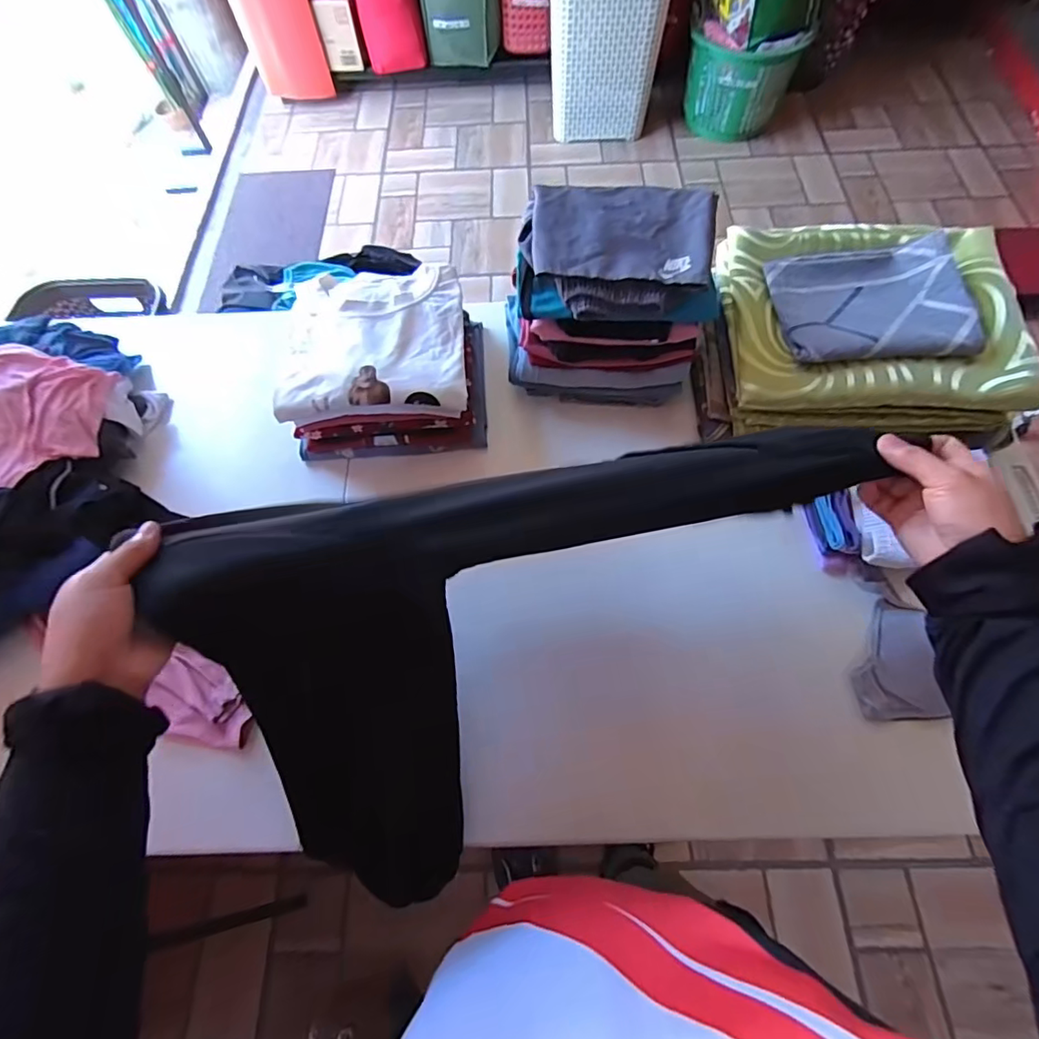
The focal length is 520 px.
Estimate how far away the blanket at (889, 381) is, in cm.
66.4
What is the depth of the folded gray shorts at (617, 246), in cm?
59.3
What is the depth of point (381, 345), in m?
0.637
